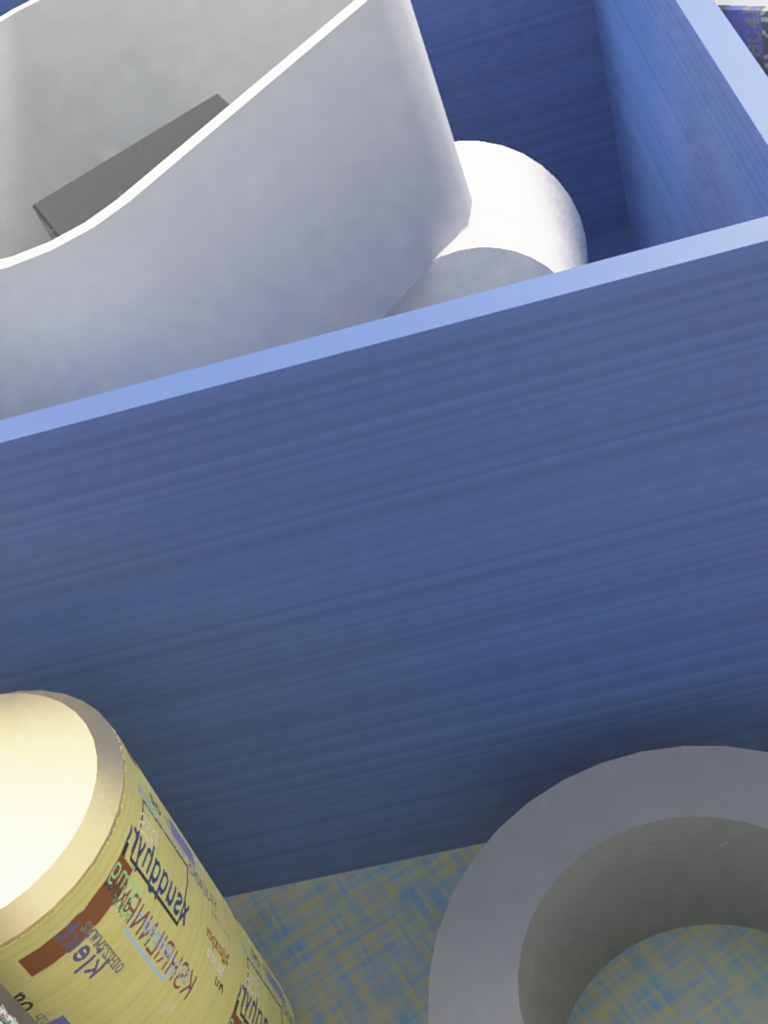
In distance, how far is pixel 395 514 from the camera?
0.285 meters

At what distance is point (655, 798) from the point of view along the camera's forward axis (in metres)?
0.307

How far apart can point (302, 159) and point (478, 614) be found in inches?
4.83

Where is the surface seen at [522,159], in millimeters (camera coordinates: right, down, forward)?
(48, -122, 454)

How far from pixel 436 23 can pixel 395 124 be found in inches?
6.94

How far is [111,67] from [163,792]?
0.858 feet

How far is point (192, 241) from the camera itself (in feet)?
1.003

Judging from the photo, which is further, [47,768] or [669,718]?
[669,718]

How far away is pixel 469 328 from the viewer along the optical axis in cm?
25.5

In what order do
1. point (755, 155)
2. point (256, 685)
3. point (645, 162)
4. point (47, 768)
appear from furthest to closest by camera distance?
point (645, 162) > point (256, 685) > point (755, 155) > point (47, 768)

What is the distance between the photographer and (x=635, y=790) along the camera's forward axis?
31.0 cm

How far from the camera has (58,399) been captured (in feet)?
1.009

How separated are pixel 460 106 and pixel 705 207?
0.193 m

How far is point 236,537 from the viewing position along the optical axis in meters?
0.287

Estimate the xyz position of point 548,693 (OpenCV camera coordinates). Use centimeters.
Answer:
(4.1, 4.5, 32.7)

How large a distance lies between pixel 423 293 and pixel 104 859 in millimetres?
197

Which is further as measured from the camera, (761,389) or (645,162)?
(645,162)

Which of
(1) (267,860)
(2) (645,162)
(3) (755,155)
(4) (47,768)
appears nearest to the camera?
(4) (47,768)

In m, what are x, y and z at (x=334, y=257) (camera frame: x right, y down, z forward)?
(-0.013, -0.067, 0.345)

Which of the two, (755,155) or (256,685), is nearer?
(755,155)

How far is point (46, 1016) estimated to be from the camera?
25.5 cm

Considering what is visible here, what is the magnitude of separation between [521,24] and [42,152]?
19.2cm

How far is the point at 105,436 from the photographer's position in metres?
0.266
